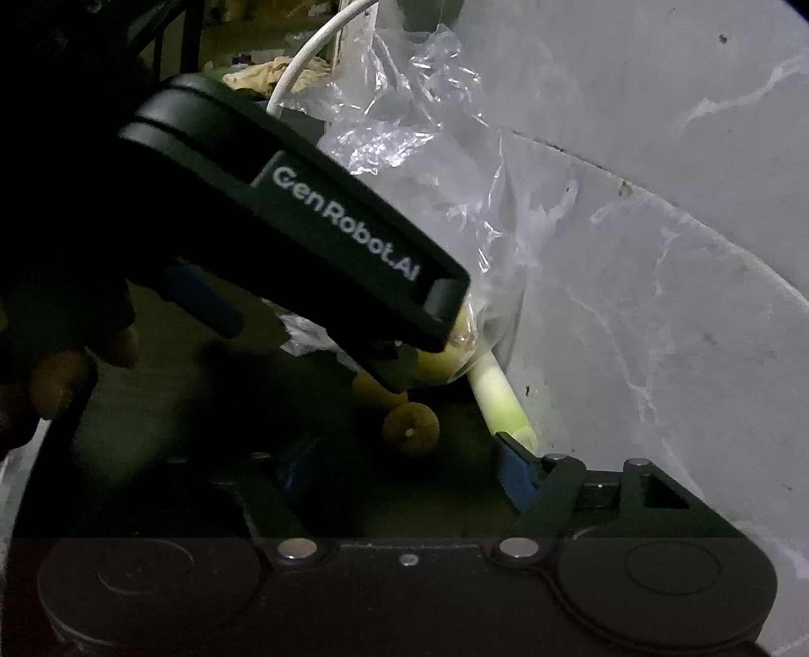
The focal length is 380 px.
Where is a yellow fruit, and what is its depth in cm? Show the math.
Location: (411, 429)
Opposite edges: (387, 416), (437, 442)
Span in the image = √((437 - 387)² + (442 - 416)²) = 56 px
Physical span ≈ 2.6 cm
Distance = focal length × physical span / span in the image = 380 × 2.6 / 56 = 17.6 cm
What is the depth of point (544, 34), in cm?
14.8
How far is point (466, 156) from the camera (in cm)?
17.4
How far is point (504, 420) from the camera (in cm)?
18.1
